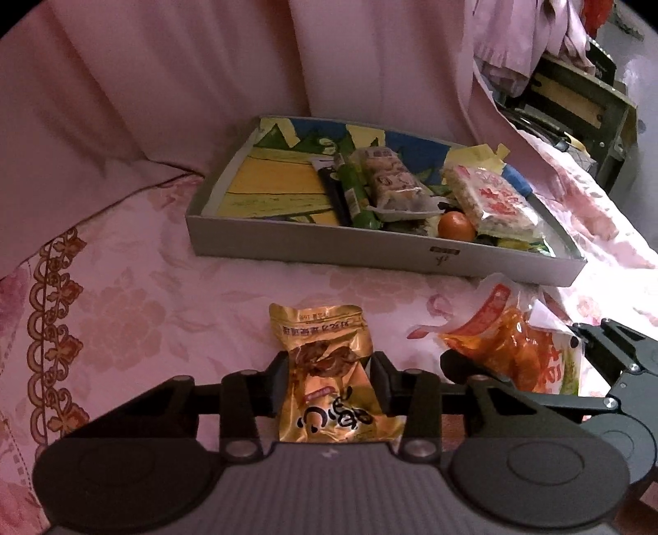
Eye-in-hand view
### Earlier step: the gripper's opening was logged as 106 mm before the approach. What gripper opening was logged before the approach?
106 mm

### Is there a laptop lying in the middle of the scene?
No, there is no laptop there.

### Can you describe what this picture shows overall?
Black robotic grippers reach over pink patterned fabric where packaged snacks lie in front of a shallow box holding more items.

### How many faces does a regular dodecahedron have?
Twelve

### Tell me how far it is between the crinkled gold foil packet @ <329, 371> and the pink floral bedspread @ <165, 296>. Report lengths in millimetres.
123 millimetres

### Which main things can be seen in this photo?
Box, food packets, pink fabric, black grippers

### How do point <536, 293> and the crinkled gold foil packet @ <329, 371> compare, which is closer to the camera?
the crinkled gold foil packet @ <329, 371>

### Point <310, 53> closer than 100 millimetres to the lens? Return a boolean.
false

